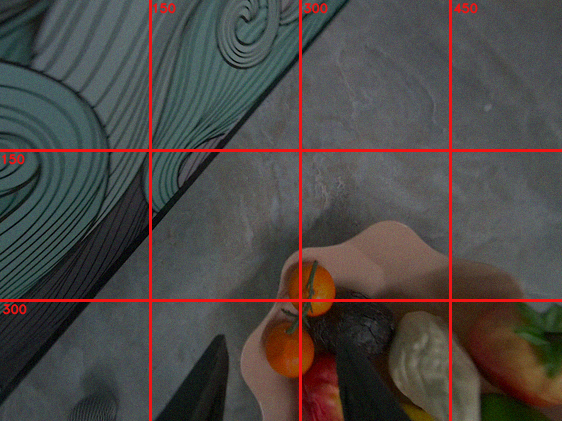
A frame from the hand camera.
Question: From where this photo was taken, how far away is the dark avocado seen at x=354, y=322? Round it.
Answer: About 0.22 m

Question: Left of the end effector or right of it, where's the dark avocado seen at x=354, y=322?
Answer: Right

